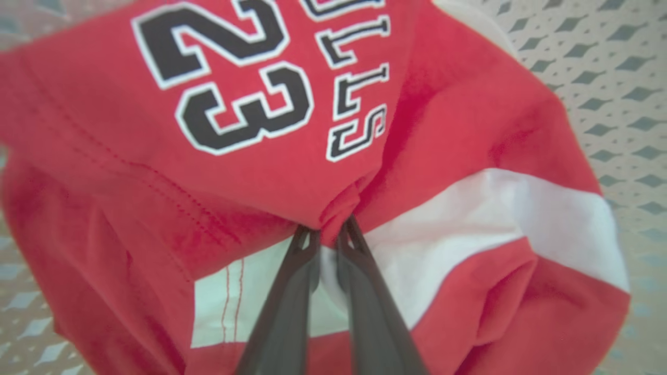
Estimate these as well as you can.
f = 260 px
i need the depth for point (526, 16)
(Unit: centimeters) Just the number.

16.5

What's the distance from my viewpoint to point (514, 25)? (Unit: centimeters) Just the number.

16.4

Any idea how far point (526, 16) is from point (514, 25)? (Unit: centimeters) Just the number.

1.1

